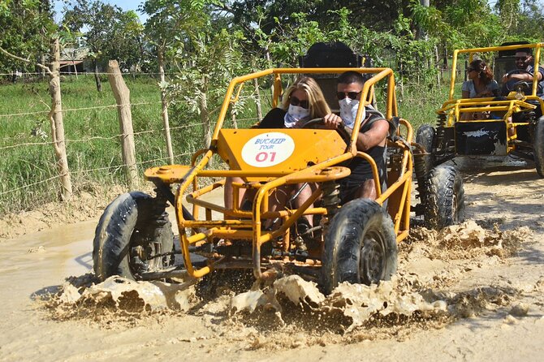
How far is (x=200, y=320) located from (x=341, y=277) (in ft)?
2.99

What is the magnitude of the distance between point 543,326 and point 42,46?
6996 mm

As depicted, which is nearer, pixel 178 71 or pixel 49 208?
pixel 49 208

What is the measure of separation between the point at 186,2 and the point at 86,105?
7.56 meters

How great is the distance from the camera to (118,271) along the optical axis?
201 inches

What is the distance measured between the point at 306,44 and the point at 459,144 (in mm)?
4280

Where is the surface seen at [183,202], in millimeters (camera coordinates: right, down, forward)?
(-1070, 261, 9383)

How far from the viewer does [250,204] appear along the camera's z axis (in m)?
5.30

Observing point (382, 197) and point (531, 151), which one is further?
point (531, 151)

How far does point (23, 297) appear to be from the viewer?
5.55 m

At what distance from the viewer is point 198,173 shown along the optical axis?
16.5ft

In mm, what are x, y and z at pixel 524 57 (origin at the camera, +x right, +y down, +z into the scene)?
(3705, -1820, 11352)

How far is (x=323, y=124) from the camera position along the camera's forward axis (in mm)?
5598

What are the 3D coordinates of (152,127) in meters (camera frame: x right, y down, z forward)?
(-1.78, -0.80, 11.49)

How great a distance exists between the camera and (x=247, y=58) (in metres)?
12.8

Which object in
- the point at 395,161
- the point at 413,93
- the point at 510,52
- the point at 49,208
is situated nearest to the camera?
the point at 395,161

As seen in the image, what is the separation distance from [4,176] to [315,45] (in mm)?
3831

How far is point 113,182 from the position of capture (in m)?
9.46

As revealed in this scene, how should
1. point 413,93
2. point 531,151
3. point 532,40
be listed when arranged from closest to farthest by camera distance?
1. point 531,151
2. point 413,93
3. point 532,40

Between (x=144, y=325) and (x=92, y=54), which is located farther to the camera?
(x=92, y=54)

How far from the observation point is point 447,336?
4.12m

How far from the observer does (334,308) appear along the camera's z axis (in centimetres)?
426

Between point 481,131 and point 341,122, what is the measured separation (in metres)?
5.03
